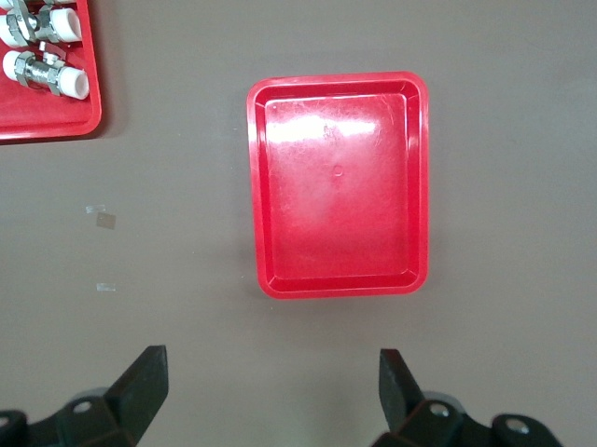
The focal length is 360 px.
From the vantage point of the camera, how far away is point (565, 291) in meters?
0.585

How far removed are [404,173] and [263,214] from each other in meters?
0.226

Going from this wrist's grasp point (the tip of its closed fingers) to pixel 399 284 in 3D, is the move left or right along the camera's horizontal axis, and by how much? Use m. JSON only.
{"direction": "right", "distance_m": 0.165}

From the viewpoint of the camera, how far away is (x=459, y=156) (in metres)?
0.557

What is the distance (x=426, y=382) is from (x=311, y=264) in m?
0.286

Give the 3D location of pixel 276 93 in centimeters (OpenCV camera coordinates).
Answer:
(-3.6, -19.3, 52.9)

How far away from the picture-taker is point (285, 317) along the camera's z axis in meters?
0.599

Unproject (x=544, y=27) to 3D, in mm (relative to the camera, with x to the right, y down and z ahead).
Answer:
(358, -292, 527)

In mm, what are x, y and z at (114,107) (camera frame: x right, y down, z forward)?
(-289, -182, 554)

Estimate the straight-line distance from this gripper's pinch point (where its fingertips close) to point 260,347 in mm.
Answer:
471

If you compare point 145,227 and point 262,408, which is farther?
point 262,408

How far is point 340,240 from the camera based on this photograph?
1.887ft

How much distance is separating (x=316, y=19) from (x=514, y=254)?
48.0 centimetres

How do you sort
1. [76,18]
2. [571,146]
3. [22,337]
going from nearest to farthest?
[76,18] < [571,146] < [22,337]

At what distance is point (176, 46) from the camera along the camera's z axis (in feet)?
1.770

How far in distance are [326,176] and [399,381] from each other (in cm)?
45.8

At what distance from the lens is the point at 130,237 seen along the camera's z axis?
0.585 meters

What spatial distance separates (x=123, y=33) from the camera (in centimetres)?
53.7

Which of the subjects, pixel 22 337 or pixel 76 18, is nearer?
pixel 76 18

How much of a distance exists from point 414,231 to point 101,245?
505 mm

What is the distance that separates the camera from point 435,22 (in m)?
0.529

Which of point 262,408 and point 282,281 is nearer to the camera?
point 282,281

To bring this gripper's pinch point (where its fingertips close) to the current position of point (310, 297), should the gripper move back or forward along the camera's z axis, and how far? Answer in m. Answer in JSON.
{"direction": "forward", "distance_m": 0.399}

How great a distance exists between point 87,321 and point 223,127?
1.314 ft

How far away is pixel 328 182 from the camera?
562mm

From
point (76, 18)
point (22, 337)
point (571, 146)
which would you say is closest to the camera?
point (76, 18)

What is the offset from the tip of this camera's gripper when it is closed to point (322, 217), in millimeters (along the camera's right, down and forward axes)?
(44, -72, 407)
